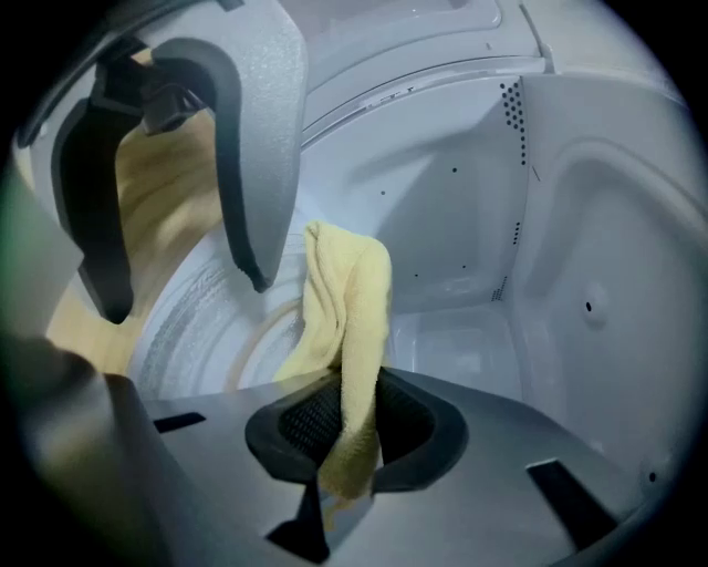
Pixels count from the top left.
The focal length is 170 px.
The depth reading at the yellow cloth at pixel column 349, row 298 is 0.11 m.
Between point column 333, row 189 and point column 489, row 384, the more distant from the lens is point column 489, row 384.
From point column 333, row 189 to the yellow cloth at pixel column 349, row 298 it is 0.09 m.
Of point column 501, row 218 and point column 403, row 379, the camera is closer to point column 403, row 379.
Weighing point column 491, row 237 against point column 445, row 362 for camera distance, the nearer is point column 491, row 237.
